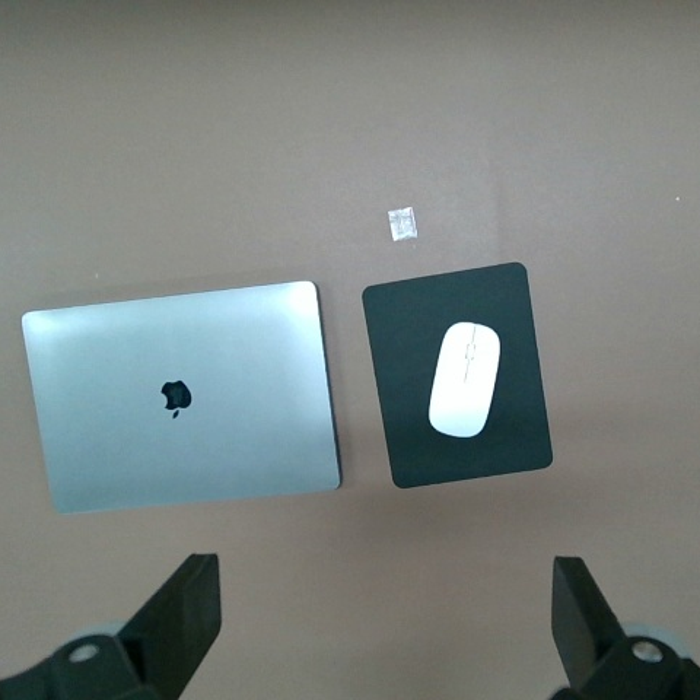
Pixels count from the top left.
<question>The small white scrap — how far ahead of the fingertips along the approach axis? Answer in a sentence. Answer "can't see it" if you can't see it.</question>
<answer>Along the gripper's pointing direction, the small white scrap lies ahead of the fingertips by 16.0in.</answer>
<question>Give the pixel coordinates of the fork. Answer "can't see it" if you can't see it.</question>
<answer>can't see it</answer>
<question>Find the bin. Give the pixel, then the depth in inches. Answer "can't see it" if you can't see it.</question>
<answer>can't see it</answer>
